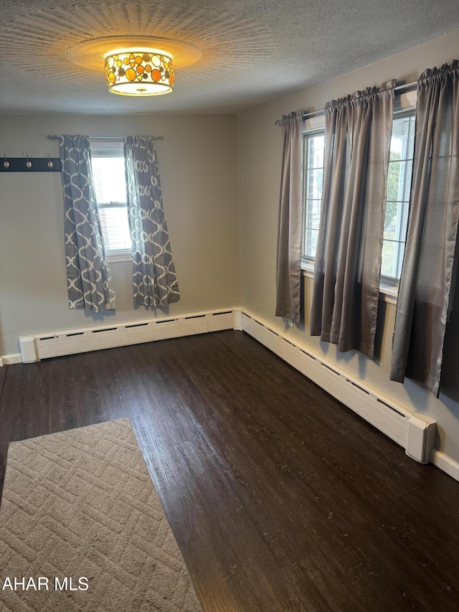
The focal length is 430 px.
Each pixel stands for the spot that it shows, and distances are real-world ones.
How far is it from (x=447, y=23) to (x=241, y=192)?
9.49ft

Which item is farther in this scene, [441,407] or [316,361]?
[316,361]

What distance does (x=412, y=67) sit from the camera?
7.87 ft

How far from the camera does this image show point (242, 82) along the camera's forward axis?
3.03 metres

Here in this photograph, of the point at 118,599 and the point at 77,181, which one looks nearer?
the point at 118,599

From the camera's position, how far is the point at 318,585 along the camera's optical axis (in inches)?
72.7

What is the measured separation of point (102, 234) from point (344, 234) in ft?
8.12

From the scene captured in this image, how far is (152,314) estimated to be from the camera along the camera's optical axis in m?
4.77

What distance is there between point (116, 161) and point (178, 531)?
3515 mm

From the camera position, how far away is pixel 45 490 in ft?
8.12

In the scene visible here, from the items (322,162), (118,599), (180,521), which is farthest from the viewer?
(322,162)

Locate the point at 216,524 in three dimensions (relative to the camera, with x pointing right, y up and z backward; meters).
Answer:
(-0.06, -1.12, -2.20)

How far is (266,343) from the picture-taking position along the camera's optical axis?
4.46 meters

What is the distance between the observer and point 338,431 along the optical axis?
9.69 ft

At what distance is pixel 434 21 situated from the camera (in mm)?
1964

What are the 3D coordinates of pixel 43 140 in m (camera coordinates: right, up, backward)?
(-1.76, 1.56, -4.04)

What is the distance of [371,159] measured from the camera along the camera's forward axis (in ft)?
8.77

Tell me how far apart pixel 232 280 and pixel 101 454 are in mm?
2720

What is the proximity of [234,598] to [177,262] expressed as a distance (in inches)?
136

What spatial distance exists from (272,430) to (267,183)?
7.77ft

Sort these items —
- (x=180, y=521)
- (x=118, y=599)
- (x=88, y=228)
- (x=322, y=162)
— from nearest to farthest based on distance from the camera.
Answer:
(x=118, y=599) < (x=180, y=521) < (x=322, y=162) < (x=88, y=228)

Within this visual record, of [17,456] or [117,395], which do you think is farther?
[117,395]

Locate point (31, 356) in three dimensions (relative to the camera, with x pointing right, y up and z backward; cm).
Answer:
(-199, -51, -430)
